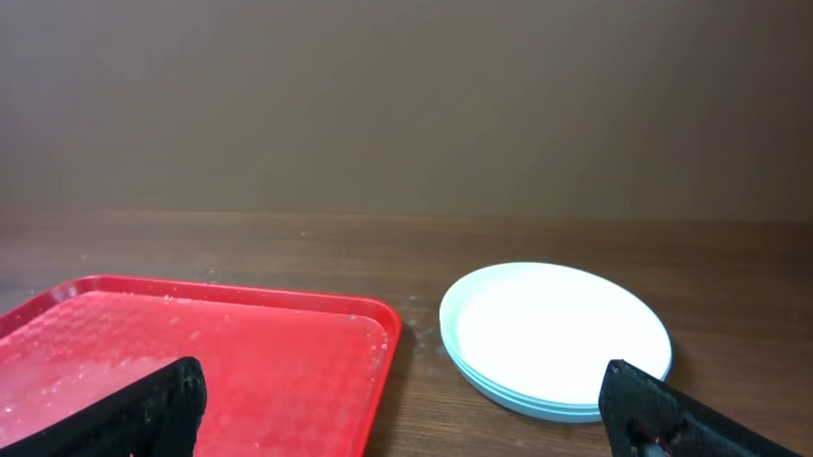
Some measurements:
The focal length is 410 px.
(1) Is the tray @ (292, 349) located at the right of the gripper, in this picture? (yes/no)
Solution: No
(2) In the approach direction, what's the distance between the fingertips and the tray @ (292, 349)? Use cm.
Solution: About 22.3 centimeters
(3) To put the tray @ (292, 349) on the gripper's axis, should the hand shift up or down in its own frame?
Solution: Down
